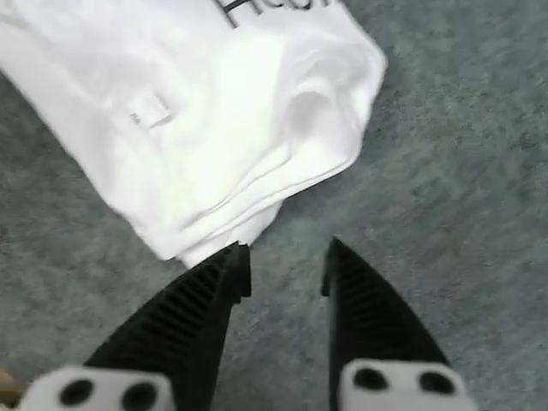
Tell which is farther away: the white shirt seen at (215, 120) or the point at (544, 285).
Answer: point at (544, 285)
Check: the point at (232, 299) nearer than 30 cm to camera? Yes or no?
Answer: yes
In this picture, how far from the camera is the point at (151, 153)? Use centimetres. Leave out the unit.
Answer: 20.9
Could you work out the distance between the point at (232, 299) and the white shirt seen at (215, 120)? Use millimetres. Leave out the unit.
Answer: 113
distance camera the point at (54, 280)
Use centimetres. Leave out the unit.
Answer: 23.4
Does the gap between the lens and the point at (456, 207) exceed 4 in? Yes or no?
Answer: yes
